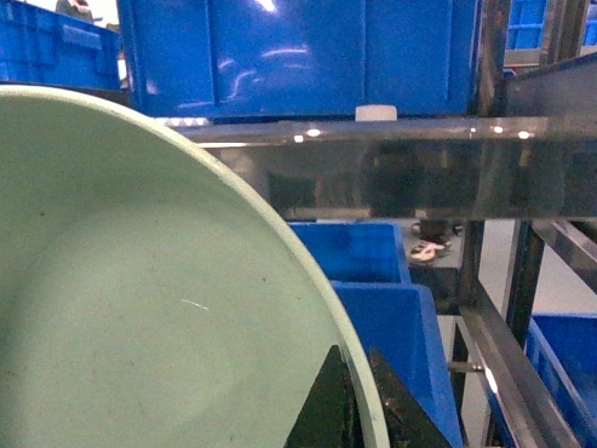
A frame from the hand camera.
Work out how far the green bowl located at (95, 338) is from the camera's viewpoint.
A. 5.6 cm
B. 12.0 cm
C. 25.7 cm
B.
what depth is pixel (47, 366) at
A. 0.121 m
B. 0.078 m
A.
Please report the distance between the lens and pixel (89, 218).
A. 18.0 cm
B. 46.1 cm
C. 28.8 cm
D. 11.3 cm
D.
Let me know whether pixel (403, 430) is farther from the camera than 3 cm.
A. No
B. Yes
B.
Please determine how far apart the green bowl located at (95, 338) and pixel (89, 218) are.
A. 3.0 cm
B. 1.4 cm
A.
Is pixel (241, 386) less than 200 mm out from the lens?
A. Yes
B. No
A.
